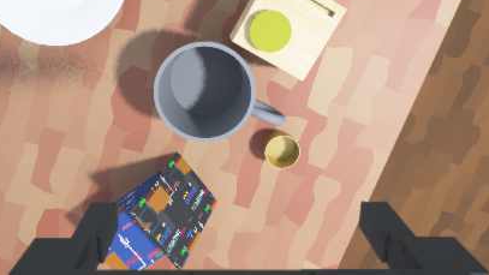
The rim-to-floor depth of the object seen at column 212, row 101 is 0.072 meters.
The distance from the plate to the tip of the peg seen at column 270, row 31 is 0.008 meters.
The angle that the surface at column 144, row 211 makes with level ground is 64 degrees.
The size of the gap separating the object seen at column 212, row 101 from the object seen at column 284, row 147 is 0.020 meters.
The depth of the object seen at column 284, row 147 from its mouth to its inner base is 0.022 meters.
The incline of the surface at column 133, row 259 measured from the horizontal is 0 degrees.
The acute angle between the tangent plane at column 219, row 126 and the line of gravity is 3 degrees.
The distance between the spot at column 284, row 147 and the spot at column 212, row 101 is 0.097 meters.
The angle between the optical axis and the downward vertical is 18 degrees.
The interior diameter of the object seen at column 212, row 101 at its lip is 0.086 meters.
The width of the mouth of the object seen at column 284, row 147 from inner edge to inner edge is 0.036 meters.
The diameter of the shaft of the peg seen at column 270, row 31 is 0.036 meters.
